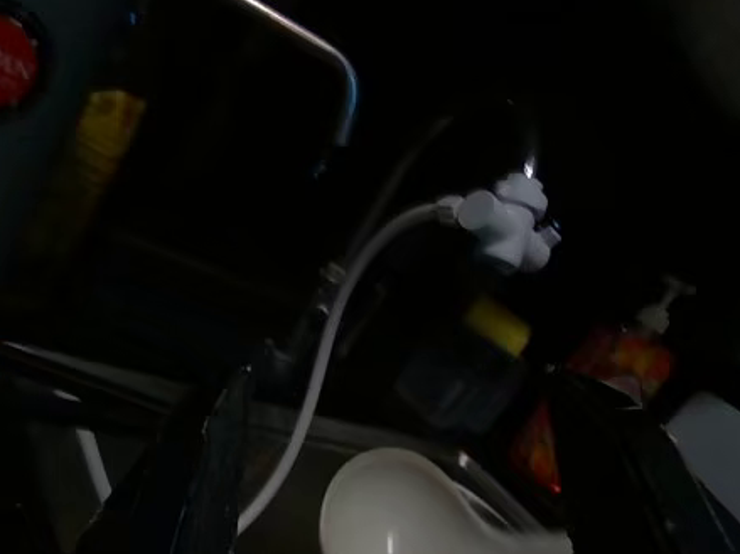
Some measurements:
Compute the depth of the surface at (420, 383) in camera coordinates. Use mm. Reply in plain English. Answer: In camera coordinates, the surface at (420, 383) has a depth of 759 millimeters.
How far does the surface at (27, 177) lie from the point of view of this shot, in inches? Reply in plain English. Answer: The camera sees the surface at (27, 177) at a depth of 11.5 inches.
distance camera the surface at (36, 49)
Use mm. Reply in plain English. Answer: The camera is separated from the surface at (36, 49) by 259 millimeters.
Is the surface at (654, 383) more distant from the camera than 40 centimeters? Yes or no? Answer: yes
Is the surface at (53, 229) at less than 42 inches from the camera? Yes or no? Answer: yes
